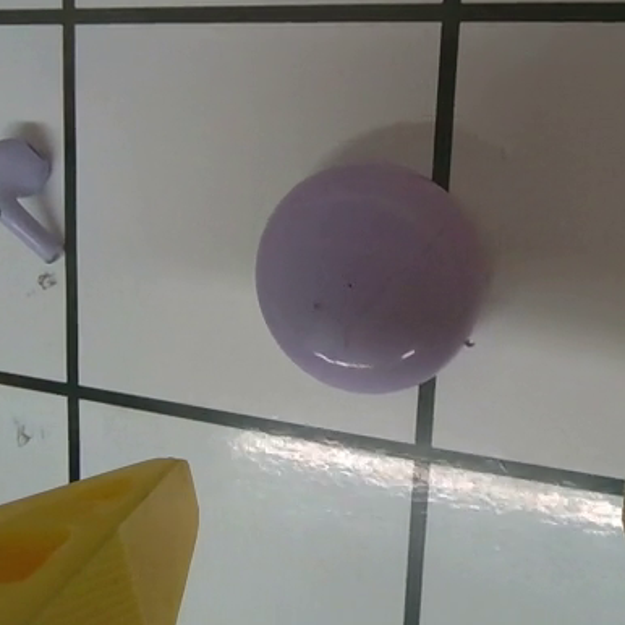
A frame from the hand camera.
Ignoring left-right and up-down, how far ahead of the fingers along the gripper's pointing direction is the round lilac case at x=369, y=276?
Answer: 4.5 cm more.
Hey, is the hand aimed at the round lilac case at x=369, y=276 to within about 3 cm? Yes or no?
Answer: yes
